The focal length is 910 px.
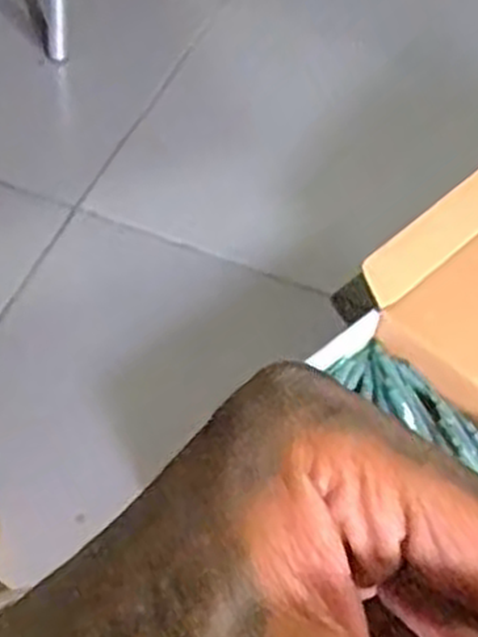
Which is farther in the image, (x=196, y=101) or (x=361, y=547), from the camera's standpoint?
(x=196, y=101)

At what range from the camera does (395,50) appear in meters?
1.341

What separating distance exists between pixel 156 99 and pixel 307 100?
8.45 inches

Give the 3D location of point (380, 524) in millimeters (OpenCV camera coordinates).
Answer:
(22, 33, 144)

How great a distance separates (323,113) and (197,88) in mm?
188

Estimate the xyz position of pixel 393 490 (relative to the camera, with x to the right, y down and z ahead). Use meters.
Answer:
(0.025, 0.027, 0.144)

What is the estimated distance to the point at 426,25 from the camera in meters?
1.324

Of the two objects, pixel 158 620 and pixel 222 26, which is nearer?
pixel 158 620

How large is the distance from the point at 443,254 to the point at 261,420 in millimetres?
663

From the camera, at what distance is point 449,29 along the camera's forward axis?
4.296ft

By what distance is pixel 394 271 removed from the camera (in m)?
0.778

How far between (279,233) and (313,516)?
3.771ft

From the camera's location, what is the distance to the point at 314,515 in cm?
14.3

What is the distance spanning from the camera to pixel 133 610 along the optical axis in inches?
5.44

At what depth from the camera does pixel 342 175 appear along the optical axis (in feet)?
4.206

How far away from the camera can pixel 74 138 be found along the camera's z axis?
3.691 ft

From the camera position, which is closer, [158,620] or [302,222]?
[158,620]

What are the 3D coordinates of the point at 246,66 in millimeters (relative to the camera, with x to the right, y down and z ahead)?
(9, -319, 1185)

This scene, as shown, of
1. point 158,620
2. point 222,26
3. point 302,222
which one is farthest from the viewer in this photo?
point 302,222

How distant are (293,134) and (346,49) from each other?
14.8 cm

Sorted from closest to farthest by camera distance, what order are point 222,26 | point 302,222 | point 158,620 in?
point 158,620
point 222,26
point 302,222

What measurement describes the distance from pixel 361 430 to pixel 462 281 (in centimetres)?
65.3

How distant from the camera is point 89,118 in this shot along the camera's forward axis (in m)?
1.134
